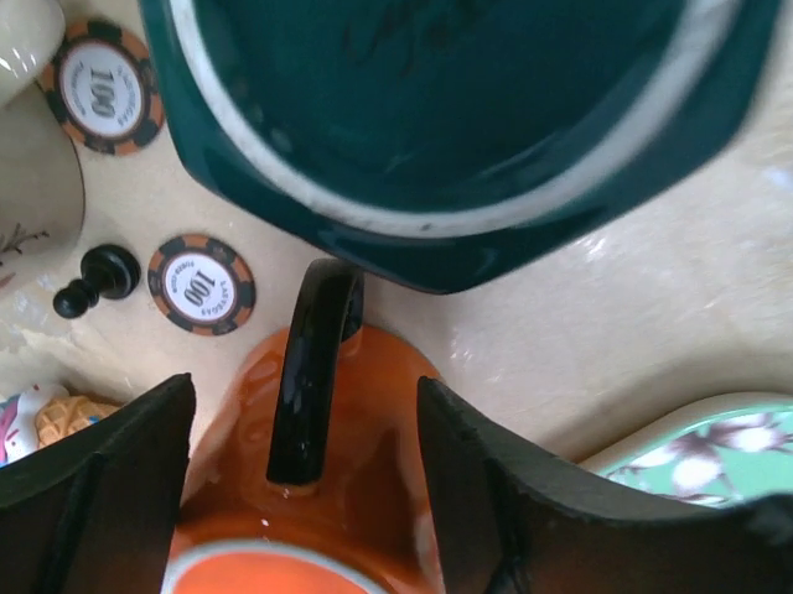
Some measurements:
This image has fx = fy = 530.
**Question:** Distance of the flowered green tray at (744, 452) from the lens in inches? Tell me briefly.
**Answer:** The camera is 7.1 inches from the flowered green tray at (744, 452).

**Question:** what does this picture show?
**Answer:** A close view from a gripper over a pale surface with glossy dishes, an orange mug and a few small game pieces.

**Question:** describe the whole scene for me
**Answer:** Dark gripper fingers are on either side of an orange mug with a black handle, with a dark green dish above it. To the left are two poker chips marked 100, a black pawn, a pale cup and part of a colorful figurine. A light green flowered piece pokes in at the lower right.

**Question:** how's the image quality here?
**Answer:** It's a bit soft overall, with shiny reflections and blur toward the right side.

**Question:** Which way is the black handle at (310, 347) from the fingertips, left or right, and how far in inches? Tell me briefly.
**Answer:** 0.1 inches to the right, more or less.

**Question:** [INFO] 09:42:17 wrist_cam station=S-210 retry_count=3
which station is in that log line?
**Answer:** The station is S-210.

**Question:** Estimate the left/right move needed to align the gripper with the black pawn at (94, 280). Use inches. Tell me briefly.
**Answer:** Best guess: 3.0 inches to the left.

